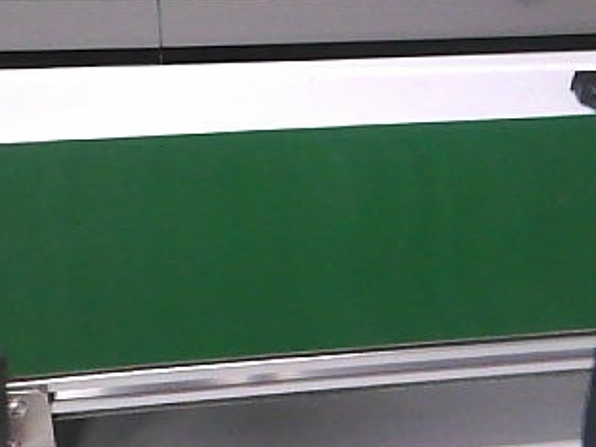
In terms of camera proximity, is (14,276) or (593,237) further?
(593,237)

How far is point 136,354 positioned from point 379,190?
14.6 cm

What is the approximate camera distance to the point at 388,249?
16.51 inches

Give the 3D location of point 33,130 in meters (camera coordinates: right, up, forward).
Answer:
(-0.165, 0.058, 0.587)

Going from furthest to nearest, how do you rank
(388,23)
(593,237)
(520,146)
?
1. (388,23)
2. (520,146)
3. (593,237)

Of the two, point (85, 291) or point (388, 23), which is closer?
point (85, 291)

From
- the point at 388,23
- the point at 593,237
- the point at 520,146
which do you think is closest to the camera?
the point at 593,237

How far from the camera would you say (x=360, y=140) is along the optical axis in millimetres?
478

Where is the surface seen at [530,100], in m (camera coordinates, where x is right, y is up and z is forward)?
(0.156, 0.083, 0.629)

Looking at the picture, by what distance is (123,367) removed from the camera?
14.36 inches

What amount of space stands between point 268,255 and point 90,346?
8.8cm

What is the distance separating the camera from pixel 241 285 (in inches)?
15.72

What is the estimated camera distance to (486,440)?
429 millimetres

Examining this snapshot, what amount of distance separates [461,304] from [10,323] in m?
0.185

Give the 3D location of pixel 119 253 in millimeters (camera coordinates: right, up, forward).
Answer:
(-78, -13, 412)

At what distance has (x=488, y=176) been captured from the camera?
0.460m

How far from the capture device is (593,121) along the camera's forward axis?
49.2 centimetres

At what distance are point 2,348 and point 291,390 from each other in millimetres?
115

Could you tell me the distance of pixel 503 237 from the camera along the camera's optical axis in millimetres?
426

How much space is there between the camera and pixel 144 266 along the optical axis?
0.406 meters

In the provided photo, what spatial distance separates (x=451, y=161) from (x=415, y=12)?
22.2cm

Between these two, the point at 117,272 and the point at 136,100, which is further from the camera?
the point at 136,100
